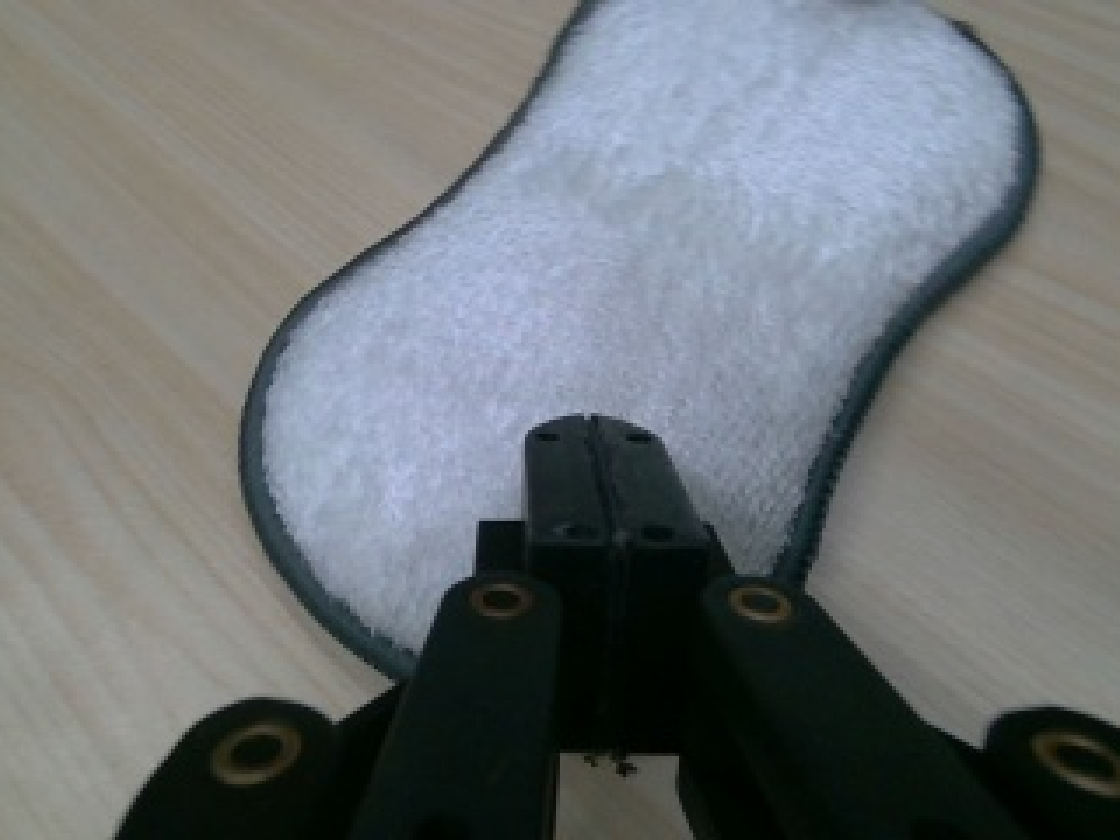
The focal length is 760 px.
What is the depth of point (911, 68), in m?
0.159
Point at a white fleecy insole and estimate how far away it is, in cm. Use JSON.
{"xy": [750, 180], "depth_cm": 15.1}
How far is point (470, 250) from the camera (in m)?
0.152
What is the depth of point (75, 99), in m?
0.190
